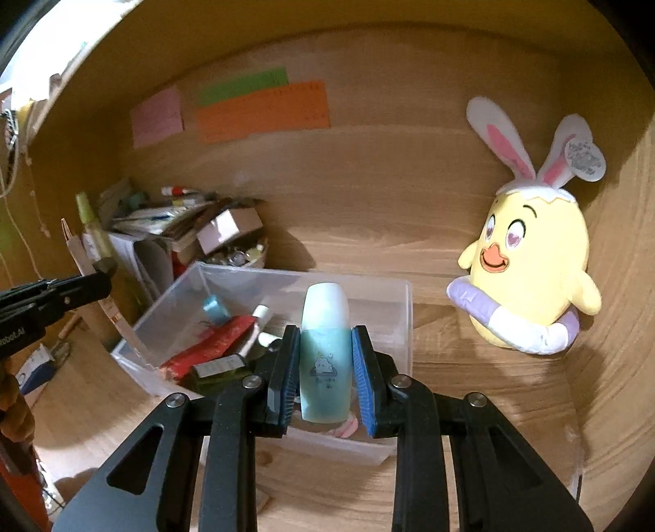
Prompt: From this vantage point, how far off is point (x=461, y=150) (millimetres)?
Response: About 249 mm

Prompt: From this vantage point, how far off is point (x=339, y=314) (millimetres)?
Response: About 125 mm

Prompt: From this vantage point, how far off is point (x=492, y=382) (millimetres)?
Response: About 200 mm

Prompt: From this vantage point, how far off is point (x=191, y=193) (millimetres)?
Response: About 364 mm

Prompt: From this vantage point, how far off is point (x=505, y=262) (millimetres)?
Response: About 191 mm

Prompt: From this vantage point, how far off is point (x=152, y=420) (millimetres)?
Response: About 53 mm

